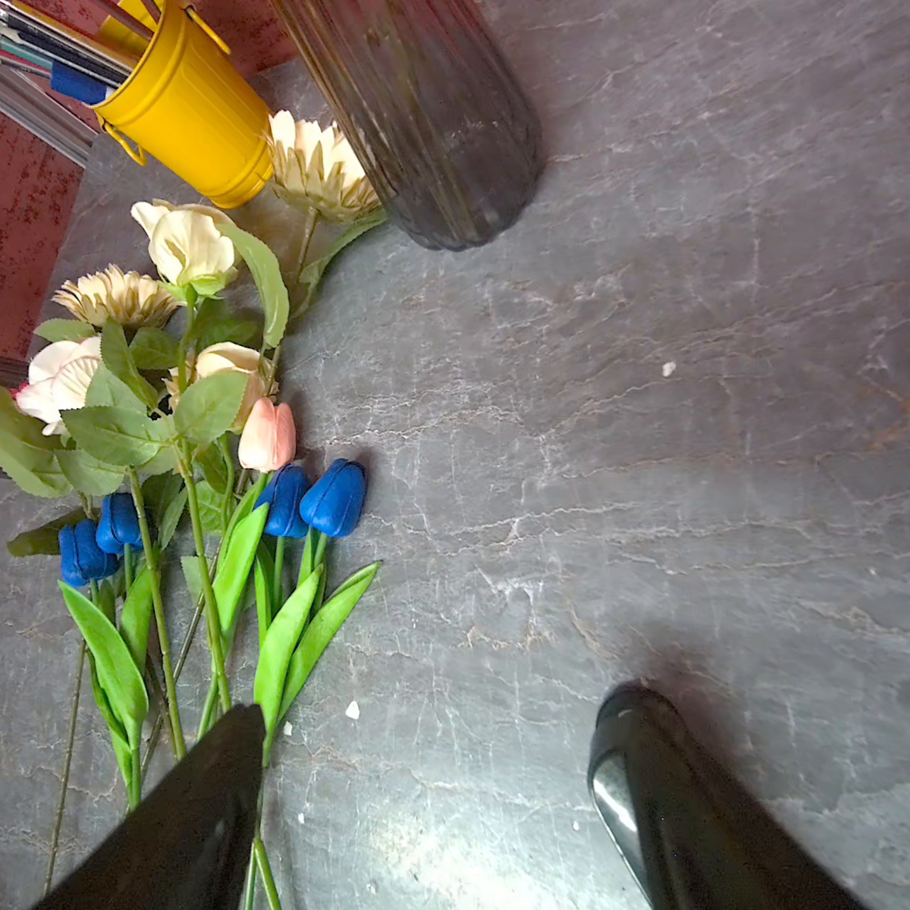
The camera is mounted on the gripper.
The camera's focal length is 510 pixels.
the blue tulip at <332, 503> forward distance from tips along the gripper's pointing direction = 18.8 centimetres.
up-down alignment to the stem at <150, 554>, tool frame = Down: 13.9 centimetres.
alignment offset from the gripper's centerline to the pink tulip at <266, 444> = Left: 11.2 centimetres / down: 5.9 centimetres.
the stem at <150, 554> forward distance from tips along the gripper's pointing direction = 22.8 centimetres.
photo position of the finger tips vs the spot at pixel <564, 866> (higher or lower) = Higher.
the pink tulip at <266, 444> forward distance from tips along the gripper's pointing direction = 23.2 centimetres.
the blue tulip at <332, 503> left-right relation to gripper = Left.
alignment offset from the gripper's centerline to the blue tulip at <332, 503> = Left: 6.2 centimetres / down: 7.3 centimetres.
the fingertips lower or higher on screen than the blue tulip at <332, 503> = Lower.
